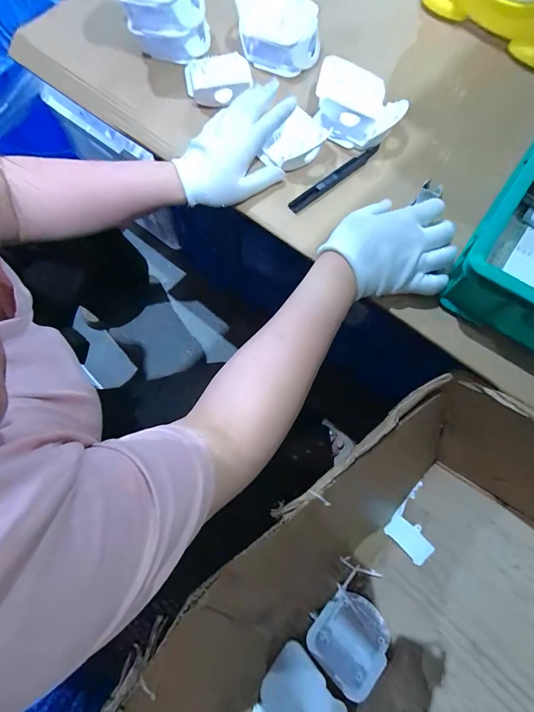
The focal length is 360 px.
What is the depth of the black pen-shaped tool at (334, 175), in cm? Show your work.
Edges: (290, 209), (380, 144)
Actual size parallel to the image plane ≈ 13.9 cm
Apparent size = sqrt((380 - 290)^2 + (209 - 144)^2) = 111 px
Distance = focal length * actual size / apparent size = 360 * 13.9 / 111 = 45.1 cm
